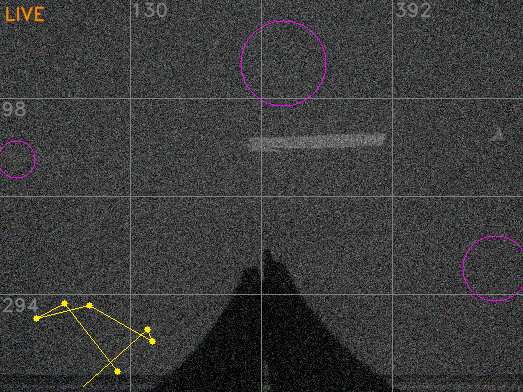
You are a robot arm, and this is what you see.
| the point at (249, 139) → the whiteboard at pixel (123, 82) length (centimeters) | 12.3 |
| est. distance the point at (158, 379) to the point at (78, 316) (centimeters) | 9.4 |
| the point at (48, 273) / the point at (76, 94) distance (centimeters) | 16.6 |
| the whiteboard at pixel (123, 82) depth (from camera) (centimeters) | 36.1 |
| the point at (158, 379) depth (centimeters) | 37.1 |
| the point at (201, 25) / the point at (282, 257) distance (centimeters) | 21.7 |
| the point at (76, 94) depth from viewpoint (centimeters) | 36.5 |
